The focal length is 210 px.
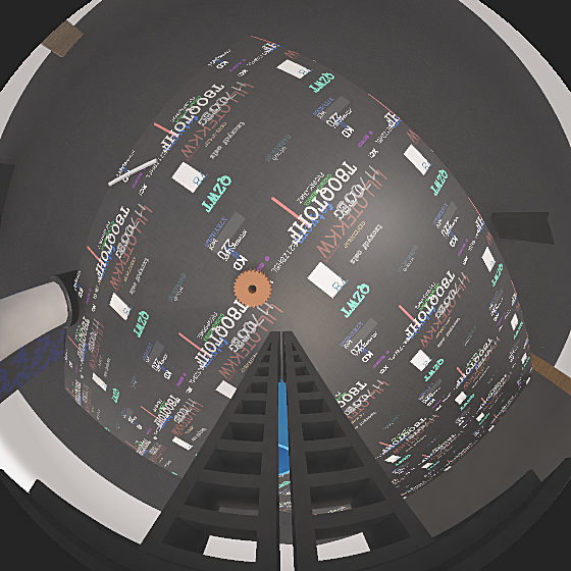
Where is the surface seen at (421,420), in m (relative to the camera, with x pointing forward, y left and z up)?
(0.284, -0.251, -0.249)

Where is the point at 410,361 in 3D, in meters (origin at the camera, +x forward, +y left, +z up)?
(0.251, -0.174, -0.106)

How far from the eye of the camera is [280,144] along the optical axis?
0.193 metres

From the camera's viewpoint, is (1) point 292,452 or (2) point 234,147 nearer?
(1) point 292,452

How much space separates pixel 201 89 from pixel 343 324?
0.340 metres

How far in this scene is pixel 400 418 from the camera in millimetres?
278

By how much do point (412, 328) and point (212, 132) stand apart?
339mm

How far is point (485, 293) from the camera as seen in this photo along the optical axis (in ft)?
0.765

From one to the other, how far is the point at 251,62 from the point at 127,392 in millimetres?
520

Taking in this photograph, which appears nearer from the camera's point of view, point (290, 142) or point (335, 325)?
point (290, 142)

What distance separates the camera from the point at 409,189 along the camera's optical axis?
0.203 metres

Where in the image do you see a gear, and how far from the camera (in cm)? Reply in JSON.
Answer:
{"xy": [250, 294], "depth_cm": 21.5}

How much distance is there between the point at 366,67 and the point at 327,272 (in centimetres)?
125.2

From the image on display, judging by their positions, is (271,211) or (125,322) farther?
(125,322)

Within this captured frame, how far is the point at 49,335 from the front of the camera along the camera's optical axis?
2.494ft

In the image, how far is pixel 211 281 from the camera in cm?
22.3

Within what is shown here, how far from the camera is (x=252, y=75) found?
16.9 centimetres

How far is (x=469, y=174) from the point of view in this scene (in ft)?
2.506
